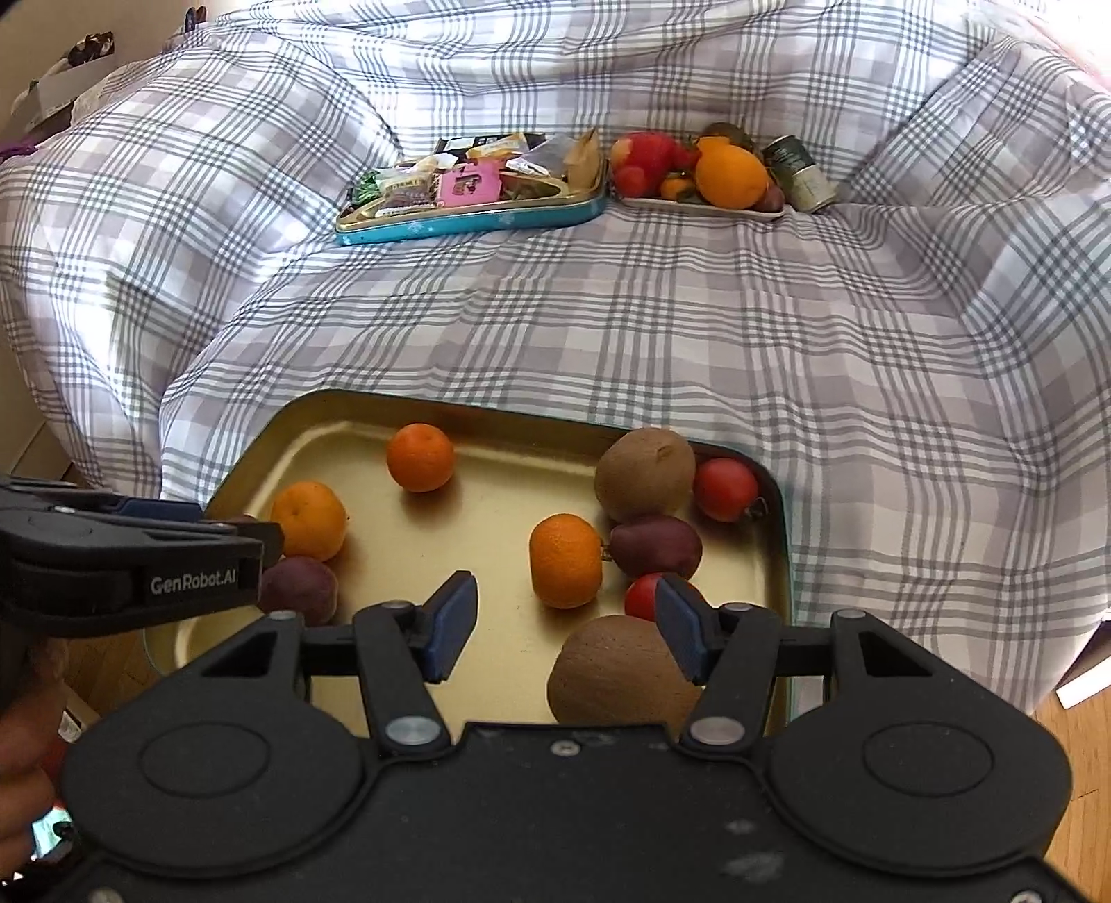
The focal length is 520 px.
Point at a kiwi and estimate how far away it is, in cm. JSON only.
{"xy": [646, 474], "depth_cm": 24.6}
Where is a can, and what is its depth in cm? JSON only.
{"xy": [804, 183], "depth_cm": 49.4}
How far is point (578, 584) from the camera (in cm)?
22.7
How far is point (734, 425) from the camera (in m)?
0.287
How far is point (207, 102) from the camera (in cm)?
39.2
